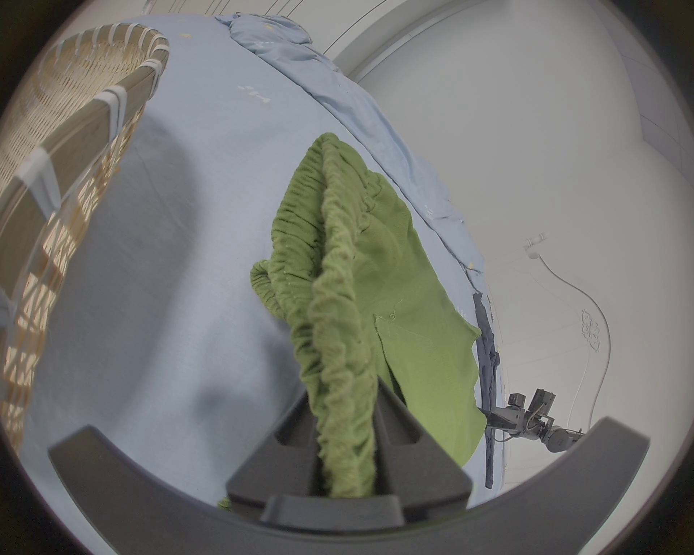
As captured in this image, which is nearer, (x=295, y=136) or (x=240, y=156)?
(x=240, y=156)

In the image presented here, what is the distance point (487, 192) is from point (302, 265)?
1867 mm

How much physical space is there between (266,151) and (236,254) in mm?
122

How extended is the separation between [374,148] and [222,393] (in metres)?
0.504

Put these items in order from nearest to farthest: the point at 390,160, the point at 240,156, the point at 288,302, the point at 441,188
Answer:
1. the point at 288,302
2. the point at 240,156
3. the point at 390,160
4. the point at 441,188

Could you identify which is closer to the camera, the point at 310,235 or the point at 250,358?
the point at 310,235

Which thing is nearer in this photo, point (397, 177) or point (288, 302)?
point (288, 302)

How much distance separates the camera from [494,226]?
4.161ft

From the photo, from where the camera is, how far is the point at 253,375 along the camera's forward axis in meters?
0.091

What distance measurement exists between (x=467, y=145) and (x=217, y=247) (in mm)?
1653

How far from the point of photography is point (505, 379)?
0.714 m

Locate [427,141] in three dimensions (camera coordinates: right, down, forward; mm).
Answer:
(592, -1000, 1122)

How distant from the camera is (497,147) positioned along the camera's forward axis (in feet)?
3.218

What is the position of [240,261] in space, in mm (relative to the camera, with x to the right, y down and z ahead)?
(-68, -10, 109)

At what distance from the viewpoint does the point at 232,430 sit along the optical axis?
2.75 inches

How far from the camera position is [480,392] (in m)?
0.404

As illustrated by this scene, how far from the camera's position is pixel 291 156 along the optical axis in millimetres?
182

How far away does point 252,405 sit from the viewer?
0.083 m

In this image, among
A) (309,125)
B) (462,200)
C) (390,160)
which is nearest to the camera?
(309,125)

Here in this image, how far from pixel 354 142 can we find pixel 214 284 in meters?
0.396

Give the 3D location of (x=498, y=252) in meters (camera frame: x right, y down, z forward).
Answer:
(1.119, -0.185, 1.137)

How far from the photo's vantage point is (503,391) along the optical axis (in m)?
0.683

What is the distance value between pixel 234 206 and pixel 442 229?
56.4cm
